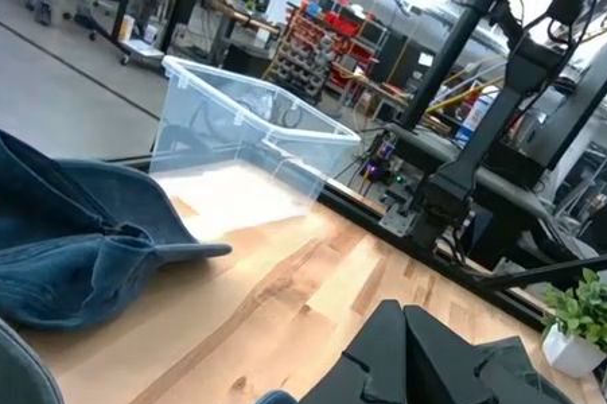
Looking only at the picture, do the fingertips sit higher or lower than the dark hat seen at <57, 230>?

lower

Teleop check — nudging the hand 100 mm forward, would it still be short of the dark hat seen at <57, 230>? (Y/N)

Y

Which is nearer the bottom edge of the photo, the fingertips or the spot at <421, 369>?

the spot at <421, 369>

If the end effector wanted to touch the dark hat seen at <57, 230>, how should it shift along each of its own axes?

279 mm left, 60 mm down and 257 mm forward

